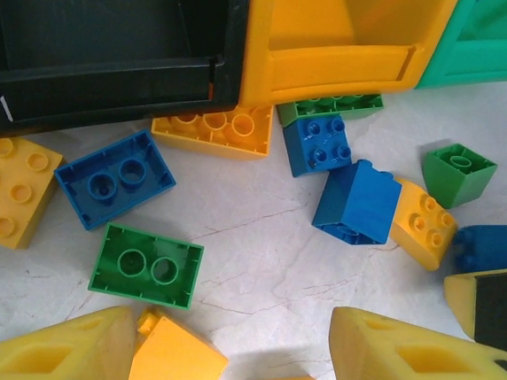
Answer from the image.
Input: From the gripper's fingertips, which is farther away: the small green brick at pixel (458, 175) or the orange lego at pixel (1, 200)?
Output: the small green brick
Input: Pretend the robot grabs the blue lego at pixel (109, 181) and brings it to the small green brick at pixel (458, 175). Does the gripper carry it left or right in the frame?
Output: right
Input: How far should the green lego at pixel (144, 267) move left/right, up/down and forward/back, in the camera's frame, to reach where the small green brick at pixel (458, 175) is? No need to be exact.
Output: right 189 millimetres / up 47 millimetres / forward 59 millimetres
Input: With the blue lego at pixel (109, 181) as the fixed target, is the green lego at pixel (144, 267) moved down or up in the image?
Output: up
